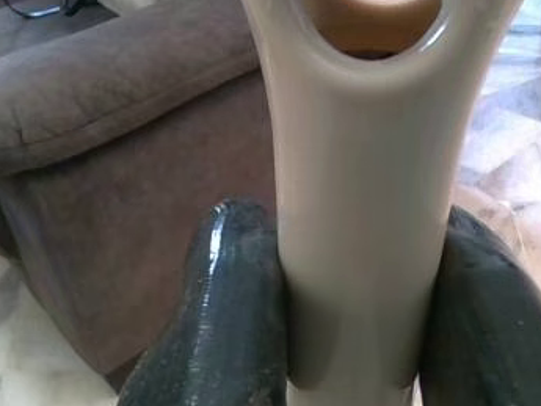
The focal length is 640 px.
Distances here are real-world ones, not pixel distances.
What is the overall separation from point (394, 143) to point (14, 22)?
1225 millimetres

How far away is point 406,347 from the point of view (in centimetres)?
8.4

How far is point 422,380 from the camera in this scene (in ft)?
0.29

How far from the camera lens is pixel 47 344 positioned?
112.9 centimetres

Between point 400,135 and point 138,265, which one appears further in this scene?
point 138,265

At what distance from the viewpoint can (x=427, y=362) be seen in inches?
3.29

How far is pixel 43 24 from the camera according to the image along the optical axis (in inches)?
43.97

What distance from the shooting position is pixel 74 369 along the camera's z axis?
3.525 ft

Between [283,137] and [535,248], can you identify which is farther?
[535,248]

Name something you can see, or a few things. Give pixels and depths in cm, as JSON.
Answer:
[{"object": "broom", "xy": [369, 112], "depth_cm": 6.2}]

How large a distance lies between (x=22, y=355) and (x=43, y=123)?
57.1cm

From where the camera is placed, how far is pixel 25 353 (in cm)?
111.8

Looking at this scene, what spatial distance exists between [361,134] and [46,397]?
3.557ft

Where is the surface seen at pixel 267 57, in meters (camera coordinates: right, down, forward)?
(0.000, -0.016, 0.069)

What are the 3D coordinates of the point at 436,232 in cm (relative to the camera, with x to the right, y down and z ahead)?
(2.0, 0.4, 7.5)

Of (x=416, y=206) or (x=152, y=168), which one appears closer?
(x=416, y=206)

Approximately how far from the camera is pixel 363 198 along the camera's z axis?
0.07 metres

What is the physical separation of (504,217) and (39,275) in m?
0.85
